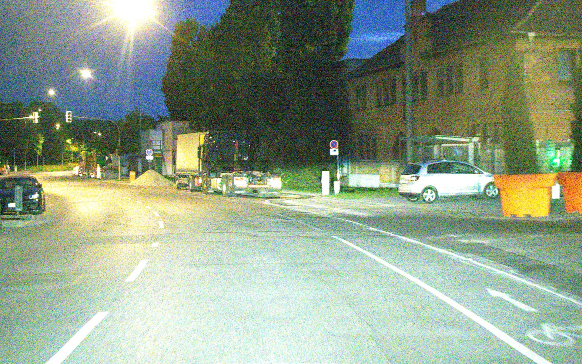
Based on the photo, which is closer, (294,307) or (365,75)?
(294,307)

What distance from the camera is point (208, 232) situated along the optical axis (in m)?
24.2

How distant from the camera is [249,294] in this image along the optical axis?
1231 centimetres

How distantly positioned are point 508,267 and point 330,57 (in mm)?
51034

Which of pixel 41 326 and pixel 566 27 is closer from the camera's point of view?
pixel 41 326

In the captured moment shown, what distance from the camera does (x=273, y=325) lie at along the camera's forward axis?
9.81 m

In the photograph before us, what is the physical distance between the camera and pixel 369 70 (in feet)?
207

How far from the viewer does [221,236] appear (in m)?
22.8

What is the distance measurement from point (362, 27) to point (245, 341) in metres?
58.6

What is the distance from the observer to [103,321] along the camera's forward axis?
10302 mm

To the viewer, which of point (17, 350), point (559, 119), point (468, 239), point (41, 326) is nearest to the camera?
point (17, 350)

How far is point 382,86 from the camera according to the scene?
6040 centimetres

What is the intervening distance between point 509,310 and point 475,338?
2.08 meters

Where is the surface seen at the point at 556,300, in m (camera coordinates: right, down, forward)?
(3.14, 1.42, 12.17)

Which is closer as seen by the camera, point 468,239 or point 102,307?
point 102,307

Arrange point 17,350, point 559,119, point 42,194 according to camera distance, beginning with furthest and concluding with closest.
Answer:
1. point 559,119
2. point 42,194
3. point 17,350

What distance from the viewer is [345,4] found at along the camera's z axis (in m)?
65.6

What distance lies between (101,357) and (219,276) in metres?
6.18

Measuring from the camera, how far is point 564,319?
10649mm

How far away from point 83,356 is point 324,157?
53821mm

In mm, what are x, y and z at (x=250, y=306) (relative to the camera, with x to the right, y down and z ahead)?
(-420, 1384, 11283)

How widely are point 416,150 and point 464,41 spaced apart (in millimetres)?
6200

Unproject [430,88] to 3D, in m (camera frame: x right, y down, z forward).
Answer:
(7.33, -4.62, 53.69)
